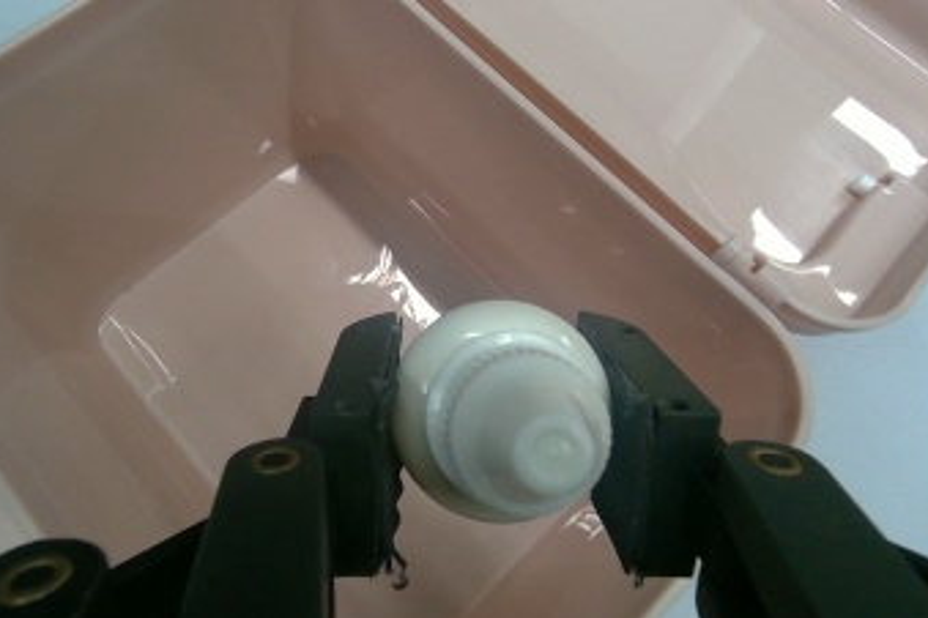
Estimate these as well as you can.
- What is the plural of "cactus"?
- Cacti or cactuses
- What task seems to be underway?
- Moving a bottle at an open box
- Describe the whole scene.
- A black two-fingered gripper holds a white capped bottle above an open pinkish box. The box looks empty inside, and its lid is open to the upper right. A pale bluish surface shows around it.
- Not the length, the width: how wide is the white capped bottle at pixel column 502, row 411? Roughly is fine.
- approx. 1 inch
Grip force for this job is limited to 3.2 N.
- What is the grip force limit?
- The grip force limit is 3.2 N.
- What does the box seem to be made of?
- It seems to be made of shiny plastic.
